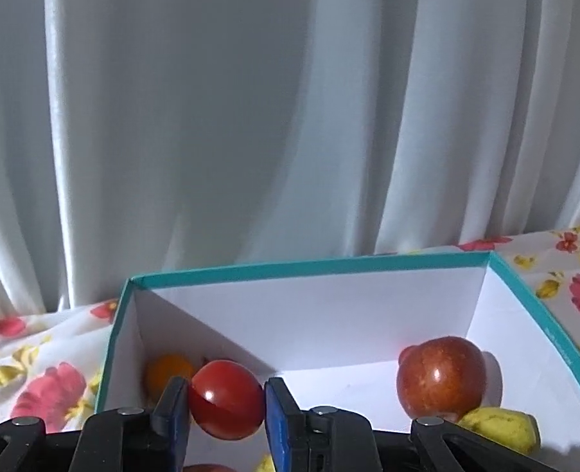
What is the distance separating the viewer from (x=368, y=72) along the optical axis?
43.9cm

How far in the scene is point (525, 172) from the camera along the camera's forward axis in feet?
1.858

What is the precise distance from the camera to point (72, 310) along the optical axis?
0.444 meters

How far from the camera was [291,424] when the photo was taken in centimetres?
10.5

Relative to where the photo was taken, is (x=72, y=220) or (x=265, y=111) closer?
(x=72, y=220)

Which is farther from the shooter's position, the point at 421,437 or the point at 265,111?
the point at 265,111

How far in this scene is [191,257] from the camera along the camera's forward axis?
481 mm

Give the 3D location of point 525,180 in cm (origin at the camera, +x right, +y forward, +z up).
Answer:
(31.0, 57.6, 7.6)

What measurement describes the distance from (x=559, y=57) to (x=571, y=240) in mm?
245

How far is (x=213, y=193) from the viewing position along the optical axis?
0.458 metres

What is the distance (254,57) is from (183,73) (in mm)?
66

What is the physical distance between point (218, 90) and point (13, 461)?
0.379 m

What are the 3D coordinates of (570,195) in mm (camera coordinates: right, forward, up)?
(426, 637, 67)

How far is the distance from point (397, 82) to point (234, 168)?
0.187 m

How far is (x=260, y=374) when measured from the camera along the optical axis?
15.50 inches

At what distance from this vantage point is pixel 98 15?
0.316m

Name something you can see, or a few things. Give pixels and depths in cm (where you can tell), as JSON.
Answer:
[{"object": "teal box", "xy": [561, 357], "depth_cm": 27.6}, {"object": "orange fruit", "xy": [165, 370]}, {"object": "small red tomato", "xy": [226, 408], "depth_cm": 12.5}, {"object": "red apple", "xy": [441, 376], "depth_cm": 31.3}, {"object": "yellow fruit", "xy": [500, 429], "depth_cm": 27.4}]

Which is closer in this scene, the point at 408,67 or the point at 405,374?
the point at 405,374
